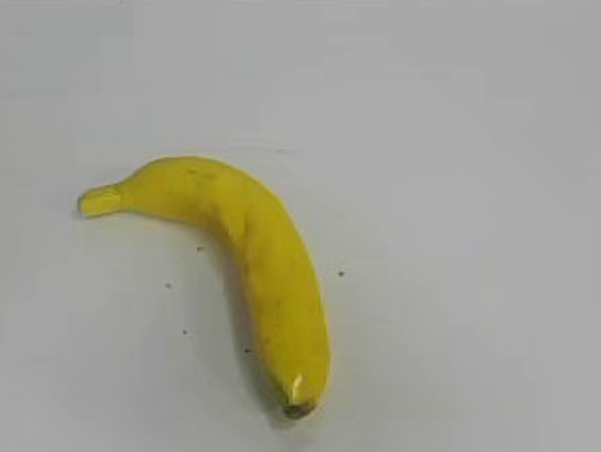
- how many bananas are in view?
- just one
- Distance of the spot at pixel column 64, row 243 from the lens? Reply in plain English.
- Depth: 53.0cm.
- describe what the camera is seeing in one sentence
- A single curved yellow banana lies on a plain light grey surface with a few small dark specks around it.
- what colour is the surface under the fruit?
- It's a light grey.
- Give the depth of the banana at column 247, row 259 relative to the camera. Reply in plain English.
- The camera is 47.8cm from the banana at column 247, row 259.
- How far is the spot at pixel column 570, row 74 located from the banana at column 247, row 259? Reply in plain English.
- Around 26.4cm.
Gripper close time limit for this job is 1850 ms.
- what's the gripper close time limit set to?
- 1850 ms
